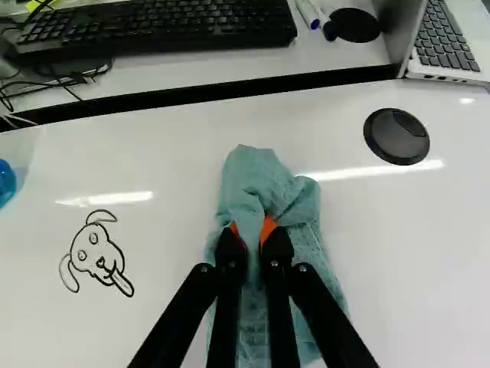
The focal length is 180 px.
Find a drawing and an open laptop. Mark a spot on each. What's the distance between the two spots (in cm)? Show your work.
Drawing: at (98, 256), depth ≈ 20.7 cm
Open laptop: at (449, 38), depth ≈ 28.1 cm
Difference across the image ≈ 59.9 cm
Depth difference = 28.1 - 20.7 = 7.4 cm
Total distance = √(difference across the image² + depth difference²) = √(59.9² + 7.4²) = 60.4 cm
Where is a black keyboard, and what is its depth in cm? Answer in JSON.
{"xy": [161, 24], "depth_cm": 26.7}
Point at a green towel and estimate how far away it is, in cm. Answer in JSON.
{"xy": [257, 180], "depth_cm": 16.4}
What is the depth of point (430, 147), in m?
0.246
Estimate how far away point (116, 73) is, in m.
0.276
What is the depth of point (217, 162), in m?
0.239
